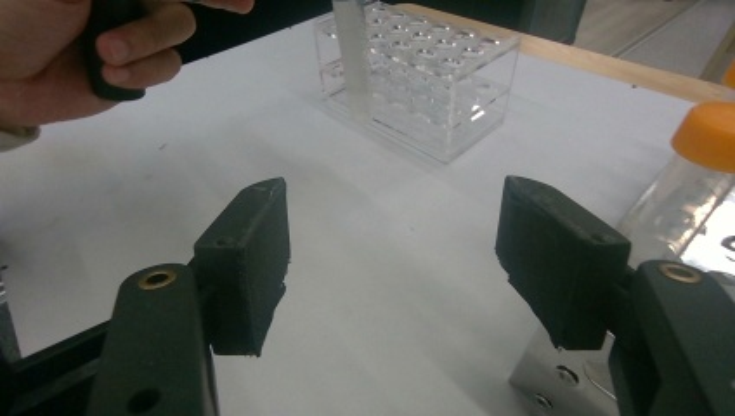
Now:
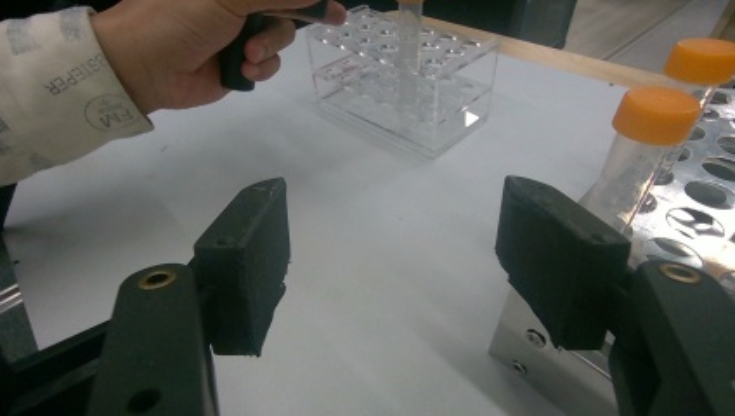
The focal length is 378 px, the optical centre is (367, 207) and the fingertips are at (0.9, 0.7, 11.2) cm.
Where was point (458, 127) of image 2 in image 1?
[473, 130]
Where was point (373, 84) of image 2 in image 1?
[384, 82]
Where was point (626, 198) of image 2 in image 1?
[676, 224]
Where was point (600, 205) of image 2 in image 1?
[643, 229]
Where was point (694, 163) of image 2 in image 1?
out of view
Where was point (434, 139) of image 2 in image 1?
[448, 143]
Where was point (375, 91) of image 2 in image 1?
[386, 89]
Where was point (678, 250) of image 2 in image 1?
out of view
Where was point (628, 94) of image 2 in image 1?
[694, 111]
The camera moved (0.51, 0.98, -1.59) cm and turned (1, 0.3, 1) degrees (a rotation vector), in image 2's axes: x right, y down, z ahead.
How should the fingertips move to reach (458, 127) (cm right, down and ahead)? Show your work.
Match in image 1: (473, 130)
Lens distortion: small
With the camera's turn undone = (473, 130) rotated by (-1, -0.3, -1) degrees = (469, 135)
Parallax in x = 469 - 458 = 11 px
Pixels from centre = 469 - 367 = 102 px
Depth = (focal length × move right - pixels from centre × move ahead) / parallax = (378 × 0.51 - 102 × (-1.59)) / 11 = (192.78 - (-162.18)) / 11 = 354.96 / 11 = 32.3 cm
Right of the camera = (x - centre x) × depth / focal length = (458 - 367) × 32.3 / 378 = 7.8 cm
Down from the camera = (y - centre y) × depth / focal length = (127 - 207) × 32.3 / 378 = -6.8 cm
Offset = (right, down, depth) - fingertips = (7.8, -6.8, 32.3) - (0.9, 0.7, 11.2) = (6.9, -7.5, 21.1) cm
If I closed now, would that point be between the fingertips? no
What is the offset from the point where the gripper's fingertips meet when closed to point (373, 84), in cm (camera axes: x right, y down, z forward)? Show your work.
Match in image 1: (384, 82)
Lens distortion: small
With the camera's turn undone = (384, 82) rotated by (-1, -0.3, -1) degrees = (380, 89)
Parallax in x = 380 - 373 = 7 px, too small to triangulate
Depth by eye ≈ 32.2 cm
Right of the camera ≈ 0.6 cm
Down from the camera ≈ -10.6 cm
Offset = (right, down, depth) - fingertips = (0.6, -10.6, 32.2) - (0.9, 0.7, 11.2) = (-0.3, -11.3, 21.0) cm
If I closed now, would that point be between the fingertips? no
